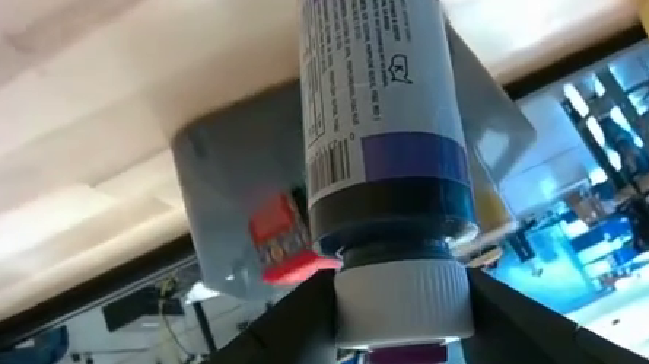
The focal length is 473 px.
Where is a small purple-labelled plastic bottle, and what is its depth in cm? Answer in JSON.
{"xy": [379, 114], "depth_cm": 9.0}
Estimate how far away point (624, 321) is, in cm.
357.8
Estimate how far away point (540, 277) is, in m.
3.801
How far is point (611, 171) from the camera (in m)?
3.255
